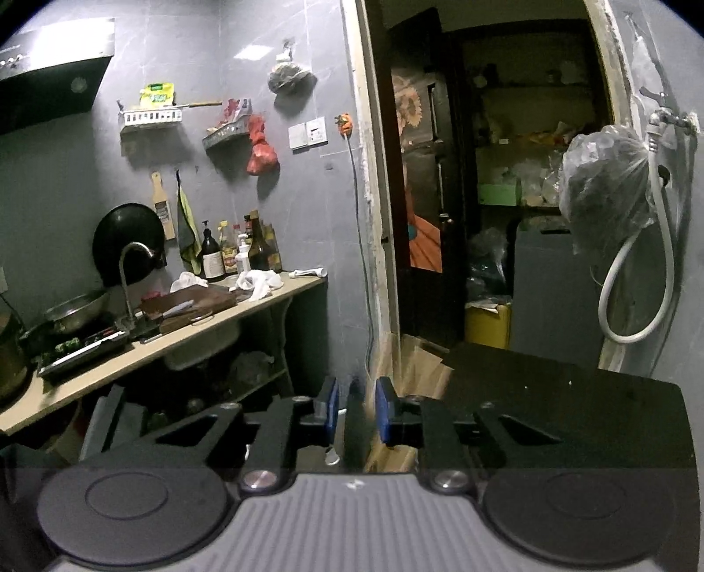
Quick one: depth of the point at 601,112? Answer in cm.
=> Estimated at 113.6 centimeters.
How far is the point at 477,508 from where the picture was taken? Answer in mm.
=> That's 45 millimeters.
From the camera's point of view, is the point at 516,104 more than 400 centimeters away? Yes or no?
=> No
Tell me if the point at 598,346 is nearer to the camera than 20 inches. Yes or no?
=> No
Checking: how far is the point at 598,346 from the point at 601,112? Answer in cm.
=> Around 127.3 centimeters, point to point.
